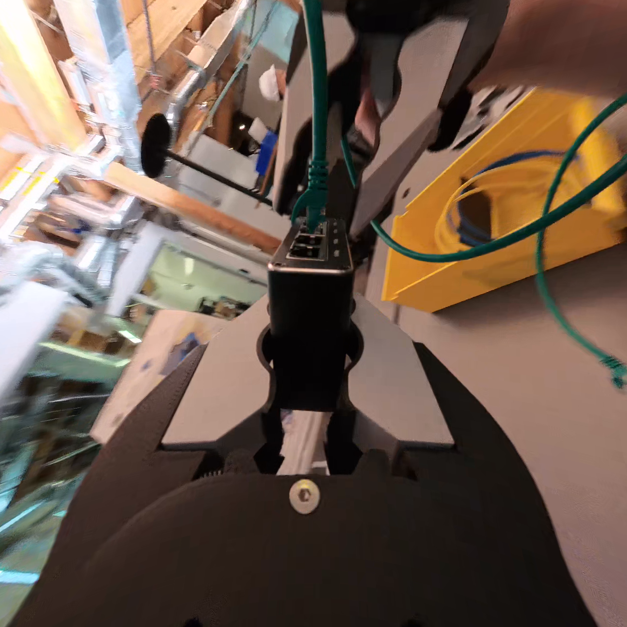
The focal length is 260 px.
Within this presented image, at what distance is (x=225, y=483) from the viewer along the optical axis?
5.2cm

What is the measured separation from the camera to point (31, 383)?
3.235 meters

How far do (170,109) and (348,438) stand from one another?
191.03 inches

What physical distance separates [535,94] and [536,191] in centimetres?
12.4

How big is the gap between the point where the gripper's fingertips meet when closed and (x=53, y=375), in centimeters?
463.1

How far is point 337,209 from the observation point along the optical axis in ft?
4.402

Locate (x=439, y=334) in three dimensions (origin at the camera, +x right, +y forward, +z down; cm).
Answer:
(22.4, 46.7, 3.8)

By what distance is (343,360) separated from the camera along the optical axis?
0.097 meters

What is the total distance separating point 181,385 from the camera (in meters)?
0.078

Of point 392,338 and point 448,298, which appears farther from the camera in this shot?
point 448,298

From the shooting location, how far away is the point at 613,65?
0.195 meters

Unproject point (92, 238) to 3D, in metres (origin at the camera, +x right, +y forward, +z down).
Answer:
(-2.501, 2.982, -0.850)

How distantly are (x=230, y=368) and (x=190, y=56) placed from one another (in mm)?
5520

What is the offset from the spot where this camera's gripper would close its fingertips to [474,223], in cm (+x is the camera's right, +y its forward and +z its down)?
(25.4, 26.3, -12.8)

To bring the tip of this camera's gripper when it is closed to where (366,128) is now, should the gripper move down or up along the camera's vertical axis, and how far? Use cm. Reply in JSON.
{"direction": "up", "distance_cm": 11.5}

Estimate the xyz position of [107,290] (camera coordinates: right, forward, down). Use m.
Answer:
(-2.353, 3.006, -0.263)

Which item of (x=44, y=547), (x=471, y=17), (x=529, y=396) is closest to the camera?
(x=471, y=17)

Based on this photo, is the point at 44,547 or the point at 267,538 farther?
the point at 44,547

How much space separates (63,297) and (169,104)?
9.690 feet

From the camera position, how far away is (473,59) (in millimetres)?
113

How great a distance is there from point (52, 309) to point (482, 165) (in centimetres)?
307.2

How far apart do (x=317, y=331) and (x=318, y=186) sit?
0.061m

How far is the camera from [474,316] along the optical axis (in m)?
0.416

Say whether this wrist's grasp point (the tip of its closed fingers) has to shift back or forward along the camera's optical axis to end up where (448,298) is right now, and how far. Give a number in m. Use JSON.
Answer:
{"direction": "forward", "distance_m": 0.285}

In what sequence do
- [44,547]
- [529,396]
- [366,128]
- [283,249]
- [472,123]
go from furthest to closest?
[44,547] → [472,123] → [529,396] → [366,128] → [283,249]

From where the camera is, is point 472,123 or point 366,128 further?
point 472,123

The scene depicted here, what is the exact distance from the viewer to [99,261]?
3021 millimetres
